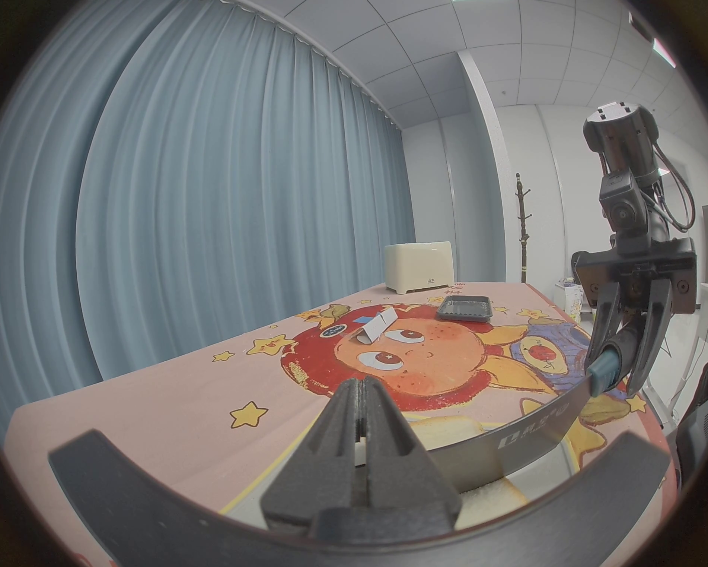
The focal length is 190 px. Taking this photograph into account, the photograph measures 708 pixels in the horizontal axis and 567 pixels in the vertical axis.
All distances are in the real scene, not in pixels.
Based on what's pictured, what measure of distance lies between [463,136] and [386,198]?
165.0cm

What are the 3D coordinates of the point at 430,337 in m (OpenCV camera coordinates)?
(0.120, 0.084, 0.286)

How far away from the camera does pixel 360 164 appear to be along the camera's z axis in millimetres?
1625

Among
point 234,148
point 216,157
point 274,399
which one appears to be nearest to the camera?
point 274,399

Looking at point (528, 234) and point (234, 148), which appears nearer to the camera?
point (234, 148)

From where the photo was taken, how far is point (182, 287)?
1.990 feet

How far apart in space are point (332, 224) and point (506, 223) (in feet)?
4.392

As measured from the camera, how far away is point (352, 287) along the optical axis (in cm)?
150.2

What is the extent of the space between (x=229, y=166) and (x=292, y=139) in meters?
0.491

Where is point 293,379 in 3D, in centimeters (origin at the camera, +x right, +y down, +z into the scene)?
(-7.1, 11.2, 20.8)

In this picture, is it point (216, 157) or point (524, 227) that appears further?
point (524, 227)

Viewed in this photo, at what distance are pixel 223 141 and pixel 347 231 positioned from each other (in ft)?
3.276

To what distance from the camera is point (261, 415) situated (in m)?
0.149

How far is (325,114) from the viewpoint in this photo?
1.199 metres

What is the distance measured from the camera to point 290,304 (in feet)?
3.482

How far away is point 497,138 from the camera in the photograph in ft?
3.651

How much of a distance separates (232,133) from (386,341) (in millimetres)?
1119

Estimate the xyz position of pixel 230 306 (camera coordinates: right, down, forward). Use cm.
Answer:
(-54.9, 10.4, 77.1)

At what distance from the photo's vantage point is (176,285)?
594 millimetres

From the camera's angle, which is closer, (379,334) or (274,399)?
(274,399)

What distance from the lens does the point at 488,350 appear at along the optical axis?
218 millimetres

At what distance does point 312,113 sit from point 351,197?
715 millimetres

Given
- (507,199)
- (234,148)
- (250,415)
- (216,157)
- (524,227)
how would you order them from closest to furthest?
(250,415), (216,157), (234,148), (507,199), (524,227)
